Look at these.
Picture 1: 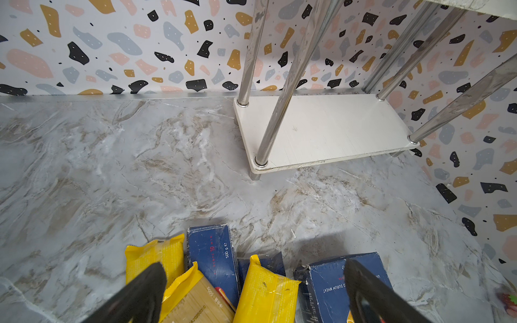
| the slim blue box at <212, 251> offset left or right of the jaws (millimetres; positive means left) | +71 |
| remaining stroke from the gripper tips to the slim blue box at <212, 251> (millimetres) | 148 |
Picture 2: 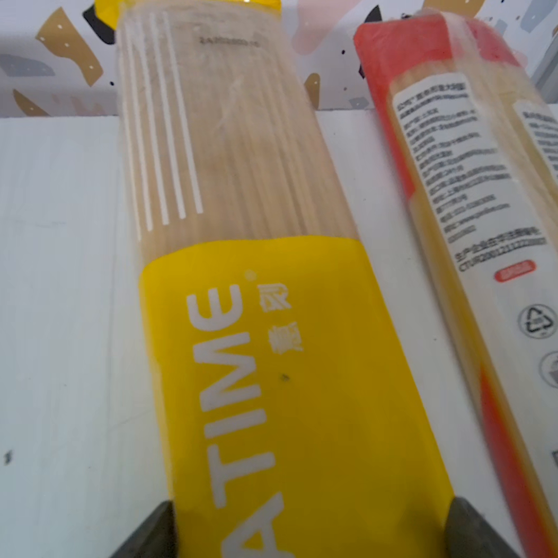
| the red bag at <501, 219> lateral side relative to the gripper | right |
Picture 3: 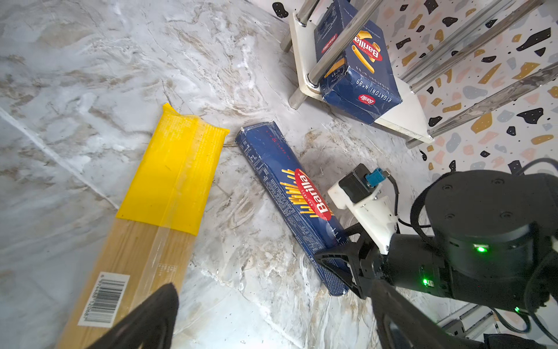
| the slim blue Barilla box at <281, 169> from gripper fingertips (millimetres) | 202 |
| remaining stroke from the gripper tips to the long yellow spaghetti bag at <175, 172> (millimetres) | 147 |
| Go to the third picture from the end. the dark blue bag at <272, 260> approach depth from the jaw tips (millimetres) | 157 |
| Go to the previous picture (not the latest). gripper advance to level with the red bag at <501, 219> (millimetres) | 70 |
